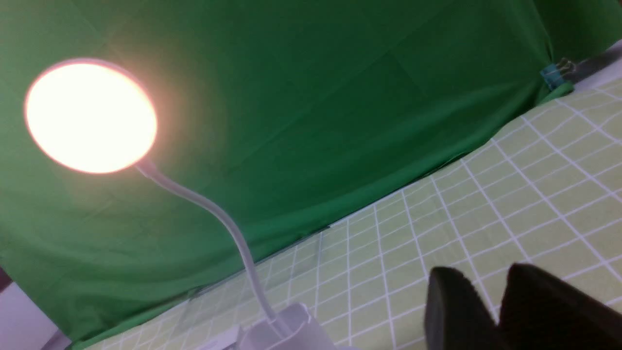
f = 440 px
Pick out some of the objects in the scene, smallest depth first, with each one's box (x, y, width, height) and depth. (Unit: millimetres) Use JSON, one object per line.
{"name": "blue binder clip", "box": [540, 58, 36, 33], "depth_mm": 616}
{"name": "green cloth", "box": [0, 0, 622, 348], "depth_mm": 668}

